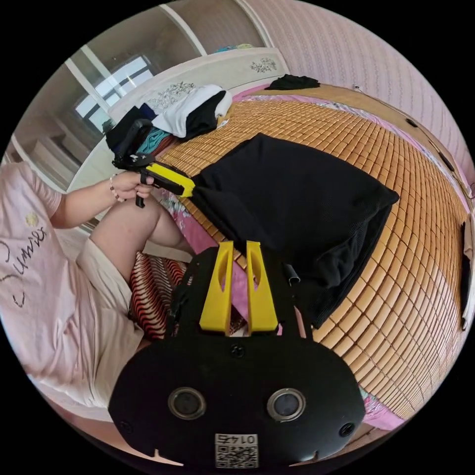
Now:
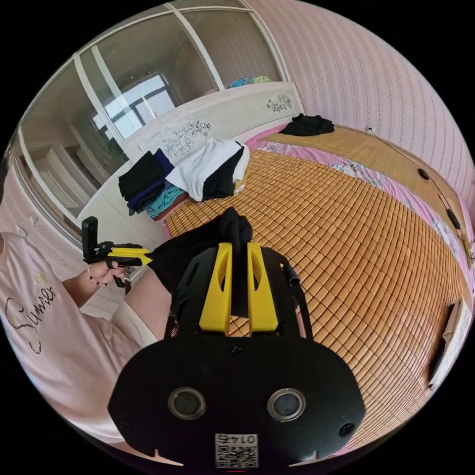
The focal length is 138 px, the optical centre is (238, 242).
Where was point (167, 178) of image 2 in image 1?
[152, 122]
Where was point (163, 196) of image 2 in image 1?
[148, 140]
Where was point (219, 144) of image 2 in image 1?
[201, 89]
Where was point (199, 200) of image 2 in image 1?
[182, 136]
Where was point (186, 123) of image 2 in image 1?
[170, 84]
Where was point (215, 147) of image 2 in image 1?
[197, 91]
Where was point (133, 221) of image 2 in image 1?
hidden
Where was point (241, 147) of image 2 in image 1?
[223, 90]
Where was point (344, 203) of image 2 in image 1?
[327, 121]
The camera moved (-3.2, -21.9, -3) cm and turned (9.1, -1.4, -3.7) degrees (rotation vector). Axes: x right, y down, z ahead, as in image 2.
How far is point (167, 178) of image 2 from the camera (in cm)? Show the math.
In image 1: (152, 122)
Lens distortion: too large to triangulate
Estimated depth ≈ 56.5 cm
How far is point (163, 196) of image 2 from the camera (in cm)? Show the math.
In image 1: (148, 140)
Lens distortion: too large to triangulate
Estimated depth ≈ 60.0 cm
